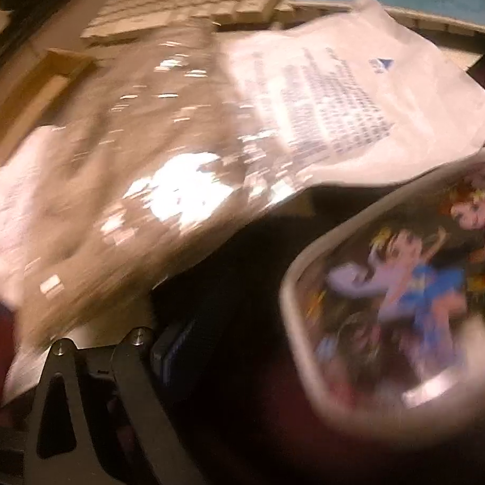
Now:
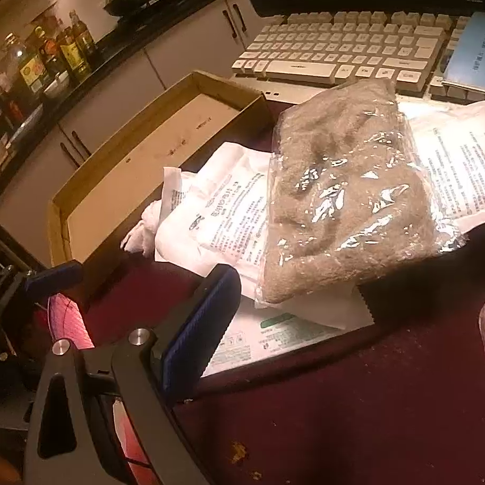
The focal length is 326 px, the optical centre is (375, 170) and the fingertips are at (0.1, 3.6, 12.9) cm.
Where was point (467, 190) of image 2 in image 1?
[284, 133]
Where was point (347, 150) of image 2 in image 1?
[131, 103]
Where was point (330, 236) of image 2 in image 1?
[92, 224]
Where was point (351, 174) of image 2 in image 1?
[131, 135]
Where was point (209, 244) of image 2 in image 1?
[0, 253]
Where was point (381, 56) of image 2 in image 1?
out of view
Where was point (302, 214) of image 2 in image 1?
[65, 202]
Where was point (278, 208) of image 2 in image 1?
[44, 198]
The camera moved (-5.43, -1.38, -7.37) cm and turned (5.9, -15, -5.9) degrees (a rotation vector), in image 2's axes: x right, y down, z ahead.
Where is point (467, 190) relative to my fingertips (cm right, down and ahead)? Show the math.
Same point in image 1: (284, 133)
Lens distortion: small
Corrected for the turn = (284, 133) rotated by (-5.9, 15, 5.9) degrees = (374, 163)
Disparity in x = 374 - 467 = -93 px
Pixels from centre = 374 - 375 = -1 px
Depth = (focal length × move right - pixels from centre × move ahead) / disparity = (326 × (-5.43) - (-1) × (-7.37)) / (-93) = (-1770.18 - 7.37) / (-93) = -1777.55 / (-93) = 19.1 cm
Right of the camera = (x - centre x) × depth / focal length = (467 - 375) × 19.1 / 326 = 5.4 cm
Down from the camera = (y - centre y) × depth / focal length = (190 - 170) × 19.1 / 326 = 1.2 cm
From the fingertips = (right, down, depth) - fingertips = (5.4, 1.2, 19.1) - (0.1, 3.6, 12.9) = (5.3, -2.4, 6.2) cm
Between the fingers? no
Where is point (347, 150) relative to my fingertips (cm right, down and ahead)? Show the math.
Same point in image 1: (131, 103)
Lens distortion: too large to triangulate
Depth ≈ 21.2 cm
Right of the camera = (x - centre x) × depth / focal length = (347 - 375) × 21.2 / 326 = -1.8 cm
Down from the camera = (y - centre y) × depth / focal length = (150 - 170) × 21.2 / 326 = -1.3 cm
From the fingertips = (right, down, depth) - fingertips = (-1.8, -1.3, 21.2) - (0.1, 3.6, 12.9) = (-1.9, -4.9, 8.3) cm
Between the fingers? no
